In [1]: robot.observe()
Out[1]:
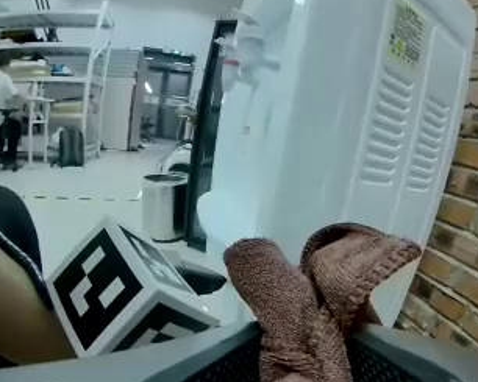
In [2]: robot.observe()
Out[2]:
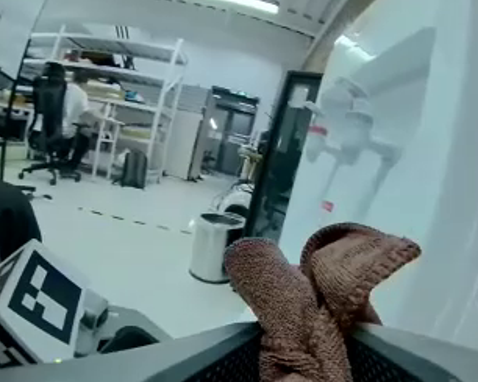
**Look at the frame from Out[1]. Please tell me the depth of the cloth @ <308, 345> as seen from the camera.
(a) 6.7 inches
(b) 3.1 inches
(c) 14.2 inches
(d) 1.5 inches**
(b) 3.1 inches

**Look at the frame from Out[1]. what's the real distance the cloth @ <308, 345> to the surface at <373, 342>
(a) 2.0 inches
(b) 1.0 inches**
(b) 1.0 inches

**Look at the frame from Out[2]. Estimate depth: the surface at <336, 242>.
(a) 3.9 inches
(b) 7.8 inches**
(a) 3.9 inches

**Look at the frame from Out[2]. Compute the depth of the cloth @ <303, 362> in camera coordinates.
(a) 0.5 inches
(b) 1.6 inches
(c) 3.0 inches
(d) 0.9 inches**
(c) 3.0 inches

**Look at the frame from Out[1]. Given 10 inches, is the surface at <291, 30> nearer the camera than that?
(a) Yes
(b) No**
(a) Yes

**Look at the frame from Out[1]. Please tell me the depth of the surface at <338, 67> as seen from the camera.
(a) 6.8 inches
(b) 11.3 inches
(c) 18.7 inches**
(a) 6.8 inches

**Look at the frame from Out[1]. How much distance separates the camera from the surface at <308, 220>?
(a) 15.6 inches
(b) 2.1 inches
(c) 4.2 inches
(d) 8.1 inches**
(d) 8.1 inches

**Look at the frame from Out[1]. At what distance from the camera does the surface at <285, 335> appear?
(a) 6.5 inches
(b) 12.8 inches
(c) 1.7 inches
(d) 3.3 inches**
(d) 3.3 inches

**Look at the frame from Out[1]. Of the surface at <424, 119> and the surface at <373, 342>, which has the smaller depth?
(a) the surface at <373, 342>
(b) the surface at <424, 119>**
(a) the surface at <373, 342>

